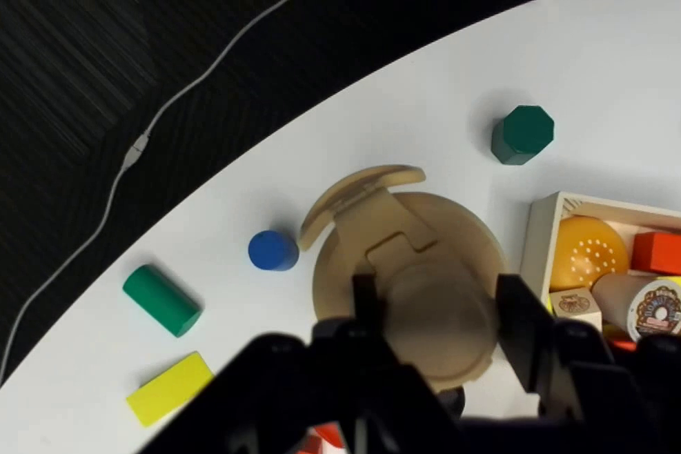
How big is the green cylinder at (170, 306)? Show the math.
True size ≈ 6.5 cm
Edge pixels: (132, 272), (192, 326)
Apparent size = √((192 − 132)² + (326 − 272)²) = 81 px
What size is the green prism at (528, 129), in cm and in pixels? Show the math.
True size ≈ 4.9 cm
Edge pixels: (497, 158), (546, 113)
Apparent size = √((546 − 497)² + (158 − 113)²) = 67 px
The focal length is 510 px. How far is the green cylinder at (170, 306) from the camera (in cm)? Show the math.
Depth = focal length × true size ÷ apparent size = 510 × 6.5 ÷ 81 = 40.9 cm
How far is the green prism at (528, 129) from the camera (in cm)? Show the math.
Depth = focal length × true size ÷ apparent size = 510 × 4.9 ÷ 67 = 37.3 cm
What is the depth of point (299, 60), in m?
1.25
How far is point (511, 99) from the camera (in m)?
0.42
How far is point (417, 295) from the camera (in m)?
0.17
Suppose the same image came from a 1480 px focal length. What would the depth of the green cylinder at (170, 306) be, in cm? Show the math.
Depth = focal length × true size ÷ apparent size = 1480 × 6.5 ÷ 81 = 118.8 cm
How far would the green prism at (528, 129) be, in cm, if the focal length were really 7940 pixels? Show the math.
Depth = focal length × true size ÷ apparent size = 7940 × 4.9 ÷ 67 = 580.7 cm
